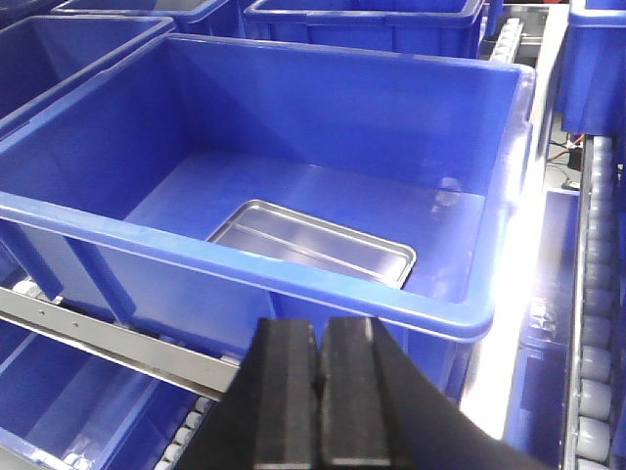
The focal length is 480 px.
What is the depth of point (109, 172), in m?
0.592
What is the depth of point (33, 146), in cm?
49.8
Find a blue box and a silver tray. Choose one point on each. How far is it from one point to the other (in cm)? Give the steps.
Blue box: at (236, 269), depth ≈ 32.1 cm
Silver tray: at (311, 244), depth ≈ 56.0 cm
Offset across the image ≈ 5.0 cm
Depth offset = 56.0 - 32.1 = 23.9 cm
Total distance = sqrt(offset across the image^2 + depth offset^2) = sqrt(5.0^2 + 23.9^2) = 24.4 cm
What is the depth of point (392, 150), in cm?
60.6
